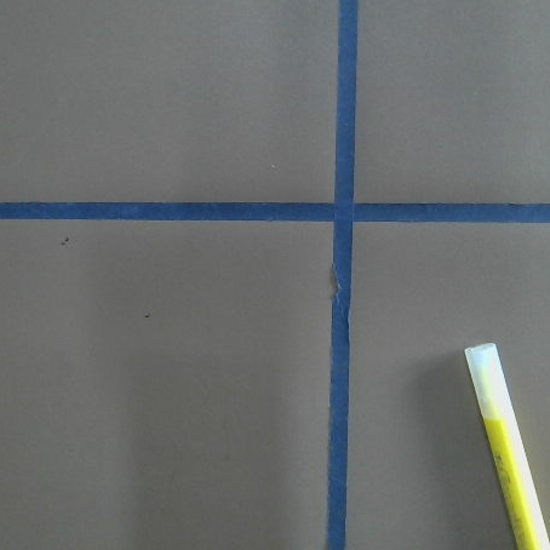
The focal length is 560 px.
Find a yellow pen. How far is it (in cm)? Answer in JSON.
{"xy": [486, 371], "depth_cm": 29.0}
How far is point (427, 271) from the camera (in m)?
0.300
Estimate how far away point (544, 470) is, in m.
0.295
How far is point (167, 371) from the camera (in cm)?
32.0
